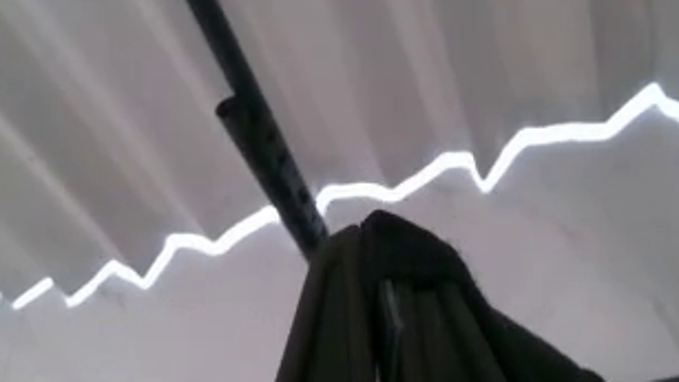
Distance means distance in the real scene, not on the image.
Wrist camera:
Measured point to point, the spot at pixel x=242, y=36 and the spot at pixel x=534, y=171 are 60 centimetres apart.
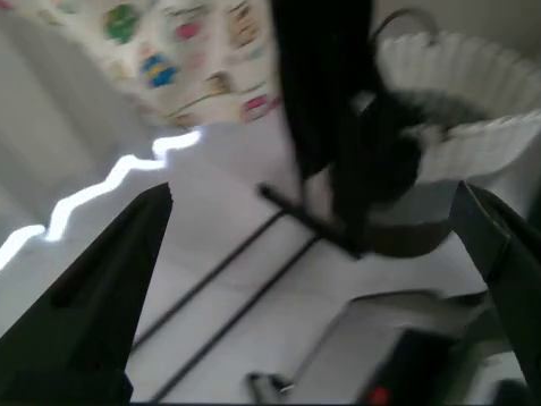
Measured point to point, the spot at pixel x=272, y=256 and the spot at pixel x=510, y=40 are 119 centimetres apart.
